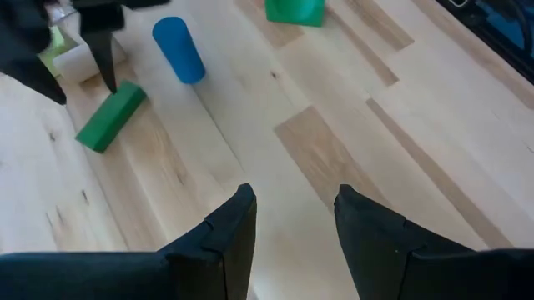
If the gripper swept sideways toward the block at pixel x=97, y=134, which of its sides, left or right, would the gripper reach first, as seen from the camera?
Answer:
Right
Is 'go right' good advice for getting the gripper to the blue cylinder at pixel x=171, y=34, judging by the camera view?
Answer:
No
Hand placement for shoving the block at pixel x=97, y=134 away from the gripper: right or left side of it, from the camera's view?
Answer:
Right
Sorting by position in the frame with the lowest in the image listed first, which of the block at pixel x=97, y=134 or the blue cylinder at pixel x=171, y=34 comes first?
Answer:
The block
